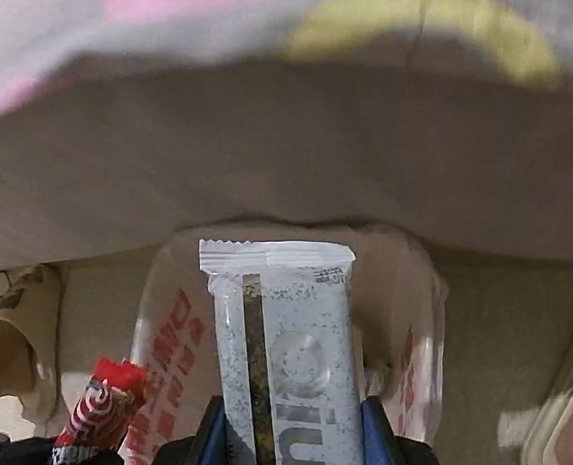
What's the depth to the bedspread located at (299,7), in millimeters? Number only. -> 116
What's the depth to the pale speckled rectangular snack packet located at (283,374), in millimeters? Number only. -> 113
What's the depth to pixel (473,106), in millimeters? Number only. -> 134
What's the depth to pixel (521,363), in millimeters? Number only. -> 435
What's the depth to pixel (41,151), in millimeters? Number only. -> 173
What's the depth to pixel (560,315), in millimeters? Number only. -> 446
